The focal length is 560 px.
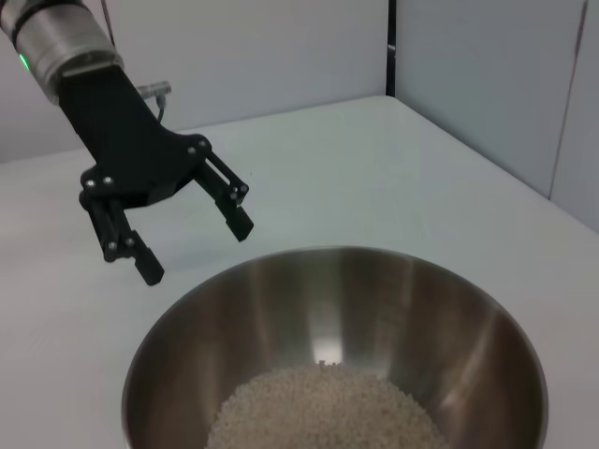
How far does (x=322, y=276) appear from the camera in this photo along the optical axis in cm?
40.7

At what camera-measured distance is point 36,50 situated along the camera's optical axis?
359mm

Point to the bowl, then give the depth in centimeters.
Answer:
(374, 300), 39.9 centimeters

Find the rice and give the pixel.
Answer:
(318, 408)

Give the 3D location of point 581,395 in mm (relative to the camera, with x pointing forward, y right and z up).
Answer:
(391, 189, -116)

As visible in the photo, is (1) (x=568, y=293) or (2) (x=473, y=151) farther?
(2) (x=473, y=151)

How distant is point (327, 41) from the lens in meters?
0.852

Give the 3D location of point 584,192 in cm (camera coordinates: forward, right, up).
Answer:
(56.7, 27.6, 3.3)

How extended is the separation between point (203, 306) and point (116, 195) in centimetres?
9.0

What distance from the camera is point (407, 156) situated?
0.720 m

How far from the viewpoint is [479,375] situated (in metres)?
0.341

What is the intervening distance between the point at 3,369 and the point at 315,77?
606 millimetres

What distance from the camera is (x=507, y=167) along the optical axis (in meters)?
0.676

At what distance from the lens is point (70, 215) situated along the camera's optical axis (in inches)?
24.99

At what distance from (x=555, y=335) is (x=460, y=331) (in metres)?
0.126

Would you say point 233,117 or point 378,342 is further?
point 233,117

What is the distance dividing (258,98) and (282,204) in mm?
288

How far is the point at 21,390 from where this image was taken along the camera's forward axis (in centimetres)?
41.8
